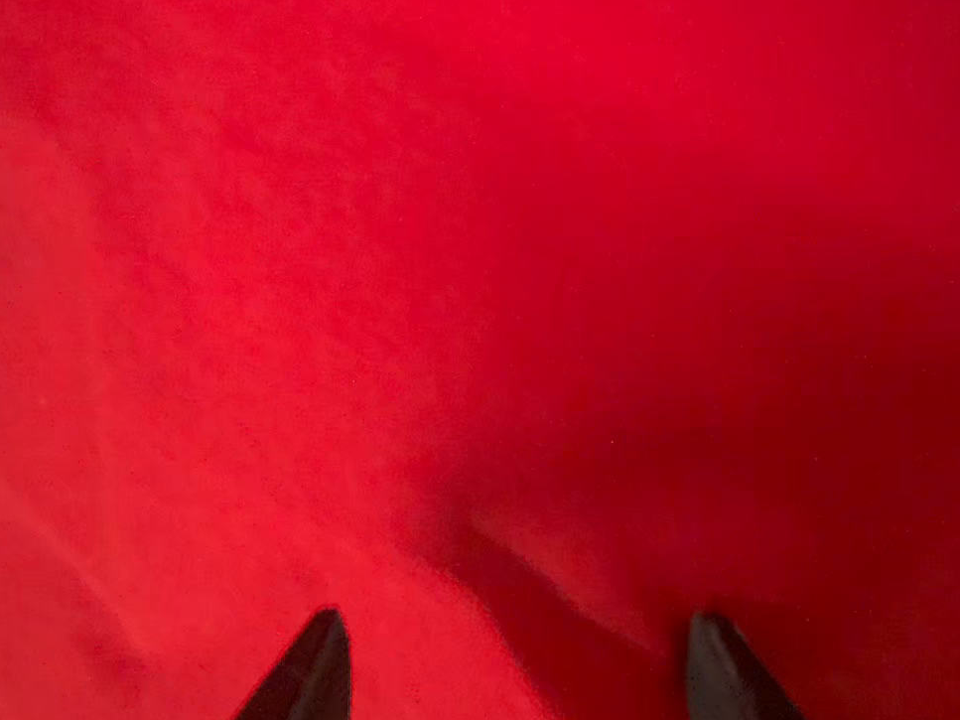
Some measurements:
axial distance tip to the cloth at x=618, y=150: 0.9 inches
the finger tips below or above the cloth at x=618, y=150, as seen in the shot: Below
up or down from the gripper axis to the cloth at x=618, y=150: Up
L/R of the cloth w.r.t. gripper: Right
